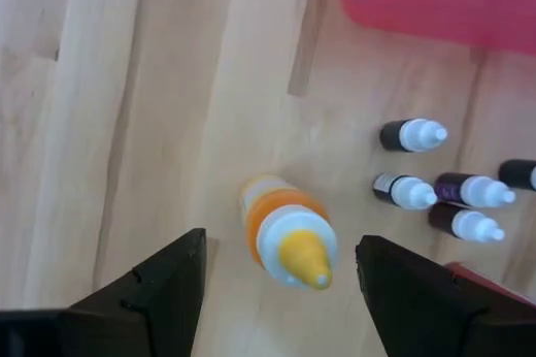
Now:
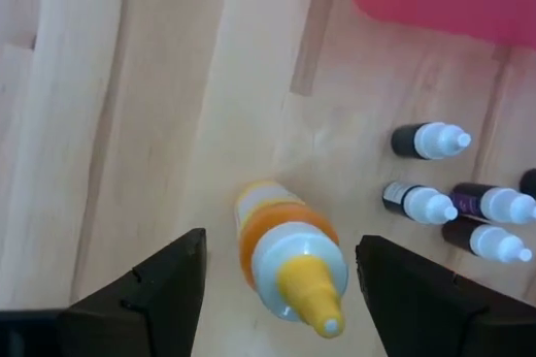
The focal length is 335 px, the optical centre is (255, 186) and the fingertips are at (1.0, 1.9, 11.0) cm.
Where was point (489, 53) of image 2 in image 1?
[467, 56]
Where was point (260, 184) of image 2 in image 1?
[261, 178]
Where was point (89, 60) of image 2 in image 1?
[106, 67]
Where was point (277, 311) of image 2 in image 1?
[281, 279]
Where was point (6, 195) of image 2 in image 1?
[34, 192]
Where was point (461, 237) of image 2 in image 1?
[444, 222]
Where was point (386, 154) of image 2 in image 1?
[375, 147]
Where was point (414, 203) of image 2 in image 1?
[400, 191]
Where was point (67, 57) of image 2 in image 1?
[87, 65]
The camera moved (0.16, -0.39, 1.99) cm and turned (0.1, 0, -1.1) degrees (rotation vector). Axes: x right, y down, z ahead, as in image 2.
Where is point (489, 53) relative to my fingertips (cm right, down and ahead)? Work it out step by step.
In image 1: (467, 56)
Lens distortion: small
With the camera's turn undone = (467, 56) rotated by (-0.1, 0, 1.1) degrees = (469, 61)
Parallax in x = 469 - 489 = -20 px
Pixels from centre = 469 - 255 = 214 px
Depth = (focal length * move right - pixels from centre * move ahead) / parallax = (335 * 0.16 - 214 * 1.99) / (-20) = (53.6 - 425.86) / (-20) = -372.26 / (-20) = 18.6 cm
Right of the camera ~ 13.2 cm
Down from the camera ~ -7.5 cm
From the fingertips = (right, down, depth) - fingertips = (13.2, -7.5, 18.6) - (1.0, 1.9, 11.0) = (12.2, -9.4, 7.6) cm
Would closing now pinch that exact spot? no
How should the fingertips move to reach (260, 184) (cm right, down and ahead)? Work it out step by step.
In image 1: (261, 178)
Lens distortion: small
With the camera's turn undone = (261, 178) rotated by (-0.1, 0, 1.1) degrees = (261, 179)
Parallax in y = 179 - 184 = -5 px, too small to triangulate
Depth by eye ~ 17.9 cm
Right of the camera = (x - centre x) * depth / focal length = (260 - 255) * 17.9 / 335 = 0.3 cm
Down from the camera = (y - centre y) * depth / focal length = (184 - 186) * 17.9 / 335 = -0.1 cm
From the fingertips = (right, down, depth) - fingertips = (0.3, -0.1, 17.9) - (1.0, 1.9, 11.0) = (-0.7, -2.0, 6.9) cm
Would closing now pinch that exact spot? no
